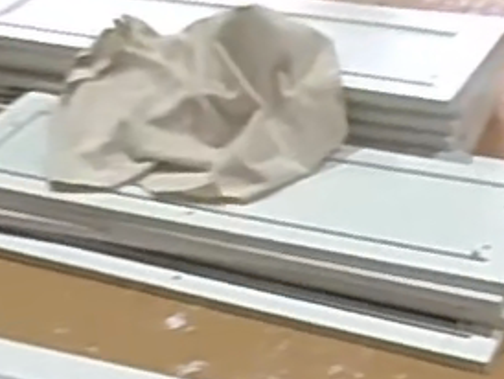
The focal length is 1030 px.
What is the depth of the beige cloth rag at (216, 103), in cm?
96.9
